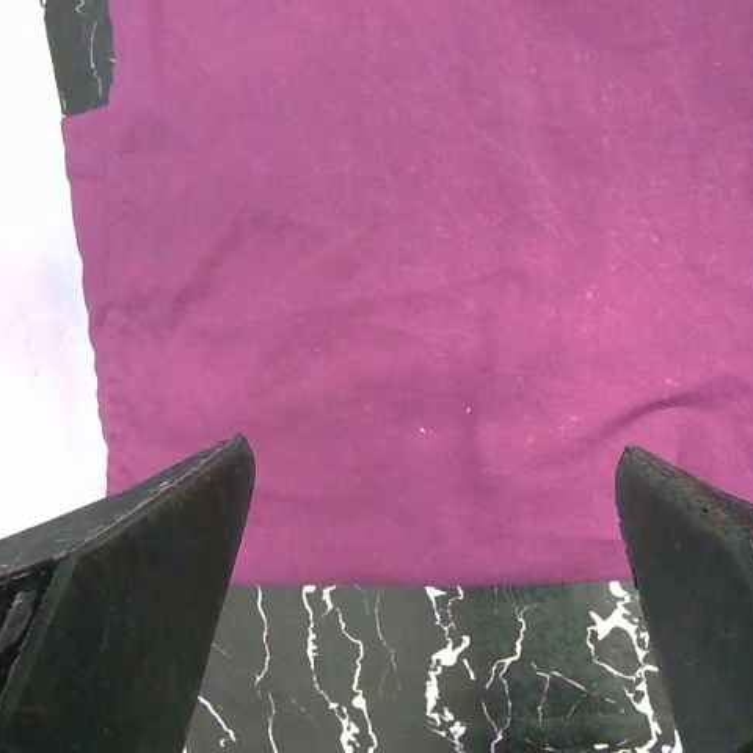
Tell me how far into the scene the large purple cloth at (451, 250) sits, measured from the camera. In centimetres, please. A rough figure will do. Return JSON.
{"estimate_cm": 29}
